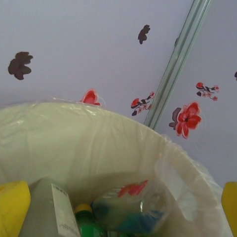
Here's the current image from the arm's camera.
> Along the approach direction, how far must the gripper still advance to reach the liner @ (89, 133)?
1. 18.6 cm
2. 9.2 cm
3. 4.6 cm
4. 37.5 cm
1
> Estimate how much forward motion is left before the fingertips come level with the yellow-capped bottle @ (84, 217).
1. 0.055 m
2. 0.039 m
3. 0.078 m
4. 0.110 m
4
